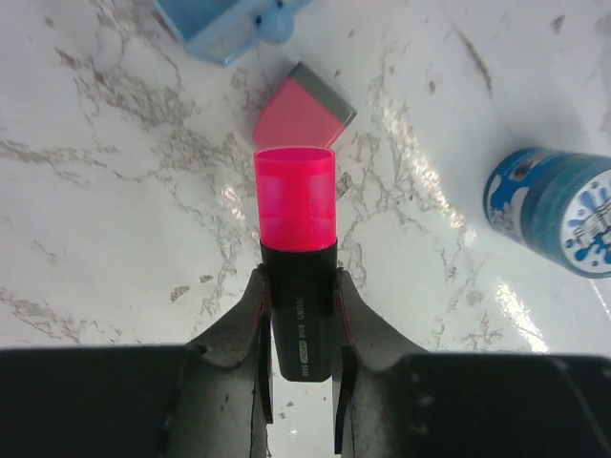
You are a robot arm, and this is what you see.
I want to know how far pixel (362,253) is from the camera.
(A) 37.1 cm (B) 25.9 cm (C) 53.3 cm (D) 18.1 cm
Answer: B
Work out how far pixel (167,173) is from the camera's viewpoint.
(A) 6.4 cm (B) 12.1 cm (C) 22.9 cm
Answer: C
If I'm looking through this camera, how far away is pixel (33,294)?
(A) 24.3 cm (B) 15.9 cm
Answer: A
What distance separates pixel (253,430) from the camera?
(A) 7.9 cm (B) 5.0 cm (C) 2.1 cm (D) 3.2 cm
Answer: A
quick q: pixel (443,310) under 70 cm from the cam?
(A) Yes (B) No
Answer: A
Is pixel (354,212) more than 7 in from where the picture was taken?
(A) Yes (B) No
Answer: A
